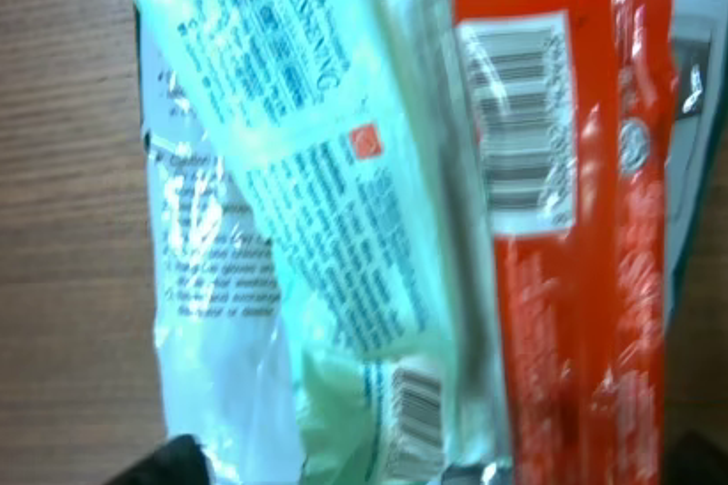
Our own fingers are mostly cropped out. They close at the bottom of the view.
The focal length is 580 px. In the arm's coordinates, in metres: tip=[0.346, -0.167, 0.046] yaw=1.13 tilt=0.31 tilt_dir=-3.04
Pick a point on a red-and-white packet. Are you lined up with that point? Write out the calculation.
Red-and-white packet: at (562, 22)
Spot straight below the gripper: (450, 414)
Error right in the image ≈ 0.018 m
Error up in the image ≈ 0.069 m
Image right, in the arm's axes = (cos(yaw), sin(yaw)) = (cos(1.13), sin(1.13)) = (0.427, 0.904)
Image up, in the arm's axes = (-sin(yaw), cos(yaw)) = (-0.904, 0.427)
Move = error right × image right + error up × image up = 0.018 × (0.427, 0.904) + 0.069 × (-0.904, 0.427) = (-0.055, 0.046) m
New position = tip + move = (0.346, -0.167) + (-0.055, 0.046) = (0.291, -0.121) m
Distance to move = √((-0.055)² + 0.046²) = 0.072 m
Lined up (within 0.02 m)? 0.072 ≥ 0.02, so no
